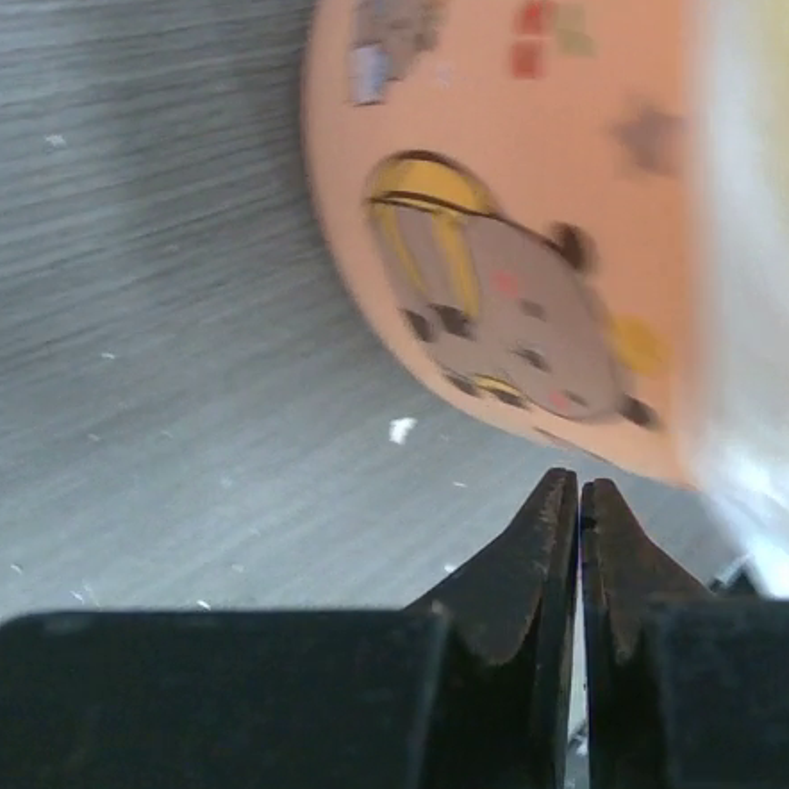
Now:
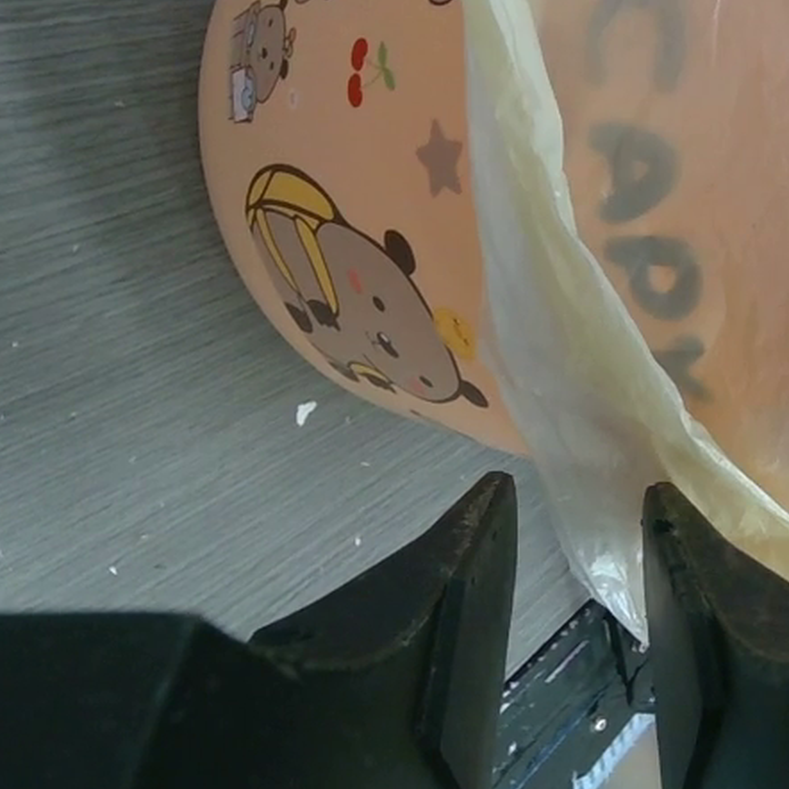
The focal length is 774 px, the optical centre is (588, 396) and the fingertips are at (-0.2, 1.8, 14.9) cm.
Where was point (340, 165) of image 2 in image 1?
[497, 149]
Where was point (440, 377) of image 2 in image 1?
[595, 394]
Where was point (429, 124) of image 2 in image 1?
[629, 96]
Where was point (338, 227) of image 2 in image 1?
[490, 221]
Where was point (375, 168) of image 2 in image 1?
[548, 151]
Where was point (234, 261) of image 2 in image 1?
[339, 262]
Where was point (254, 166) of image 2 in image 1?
[379, 154]
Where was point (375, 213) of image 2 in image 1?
[543, 203]
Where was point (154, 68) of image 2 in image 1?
[261, 49]
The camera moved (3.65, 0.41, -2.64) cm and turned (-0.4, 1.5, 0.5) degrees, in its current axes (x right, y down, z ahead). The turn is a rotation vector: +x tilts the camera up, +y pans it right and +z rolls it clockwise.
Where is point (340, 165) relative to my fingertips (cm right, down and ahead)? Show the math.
In image 1: (497, 149)
Lens distortion: small
With the camera's turn undone = (497, 149) rotated by (0.4, -1.5, -0.5) degrees = (474, 143)
Disparity in x = 474 - 340 = 134 px
Pixels from centre = 474 - 588 = -114 px
Depth = (focal length * move right - pixels from centre * move ahead) / disparity = (774 * 3.65 - (-114) * (-2.64)) / 134 = (2825.1 - 300.96) / 134 = 2524.14 / 134 = 18.8 cm
Right of the camera = (x - centre x) * depth / focal length = (340 - 588) * 18.8 / 774 = -6.0 cm
Down from the camera = (y - centre y) * depth / focal length = (165 - 396) * 18.8 / 774 = -5.6 cm
From the fingertips = (right, down, depth) - fingertips = (-6.0, -5.6, 18.8) - (-0.2, 1.8, 14.9) = (-5.8, -7.4, 3.9) cm
Between the fingers? no
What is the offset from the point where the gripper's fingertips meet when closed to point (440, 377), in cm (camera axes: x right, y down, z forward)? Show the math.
In image 1: (595, 394)
Lens distortion: small
With the camera's turn undone = (595, 394) rotated by (0.4, -1.5, -0.5) degrees = (575, 389)
Disparity in x = 575 - 440 = 135 px
Pixels from centre = 575 - 588 = -13 px
Depth = (focal length * move right - pixels from centre * move ahead) / disparity = (774 * 3.65 - (-13) * (-2.64)) / 135 = (2825.1 - 34.32) / 135 = 2790.78 / 135 = 20.7 cm
Right of the camera = (x - centre x) * depth / focal length = (440 - 588) * 20.7 / 774 = -4.0 cm
Down from the camera = (y - centre y) * depth / focal length = (377 - 396) * 20.7 / 774 = -0.5 cm
From the fingertips = (right, down, depth) - fingertips = (-4.0, -0.5, 20.7) - (-0.2, 1.8, 14.9) = (-3.8, -2.3, 5.8) cm
Between the fingers? no
